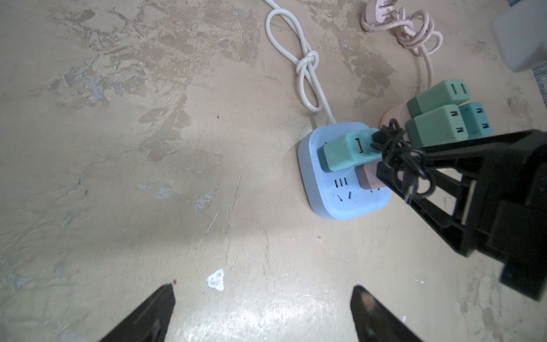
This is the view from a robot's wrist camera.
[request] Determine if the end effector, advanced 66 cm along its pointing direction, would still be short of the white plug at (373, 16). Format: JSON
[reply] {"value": false}
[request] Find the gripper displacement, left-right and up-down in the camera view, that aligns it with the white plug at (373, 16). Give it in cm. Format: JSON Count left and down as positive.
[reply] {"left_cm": -17.5, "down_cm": -14.8}
